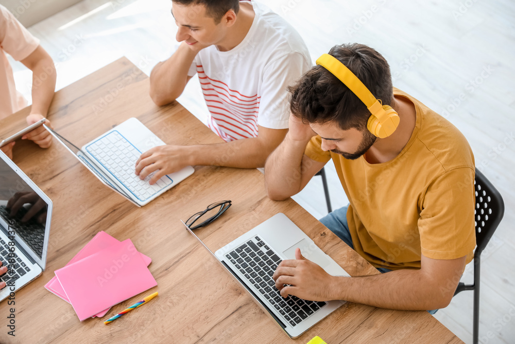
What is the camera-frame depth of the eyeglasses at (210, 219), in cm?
135.0
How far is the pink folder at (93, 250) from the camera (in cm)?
131.7
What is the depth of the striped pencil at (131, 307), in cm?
118.4
